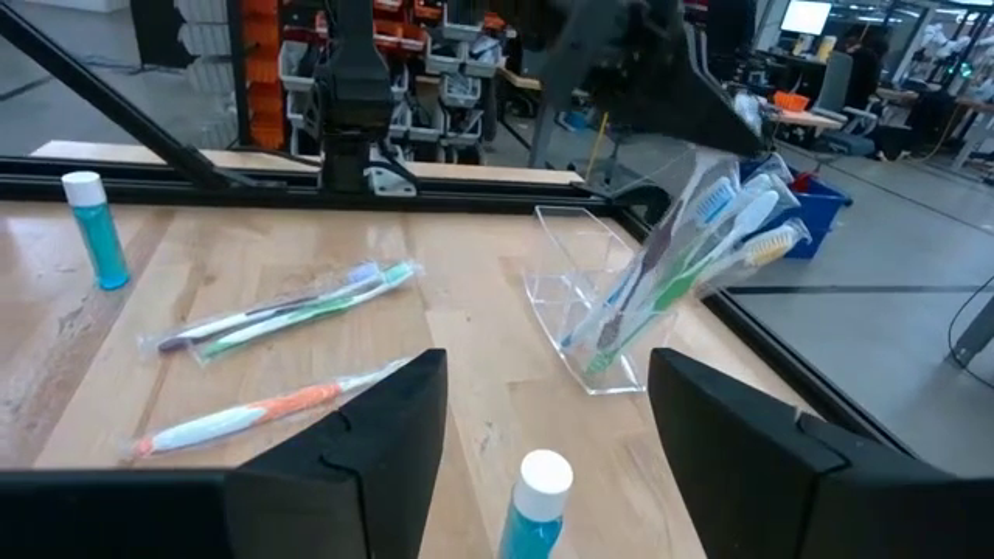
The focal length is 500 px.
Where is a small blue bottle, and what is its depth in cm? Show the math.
Pixel: (535, 505)
Opposite edges: (510, 501), (562, 512)
Span in pixels = √((562 - 510)² + (512 - 501)²) = 53 px
Physical span ≈ 2.2 cm
Depth = focal length × physical span / span in pixels = 500 × 2.2 / 53 = 20.8 cm
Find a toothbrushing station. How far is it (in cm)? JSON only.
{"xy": [587, 317], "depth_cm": 40.2}
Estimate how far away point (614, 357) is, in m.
0.38
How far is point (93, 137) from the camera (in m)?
2.59
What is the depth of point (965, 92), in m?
4.66
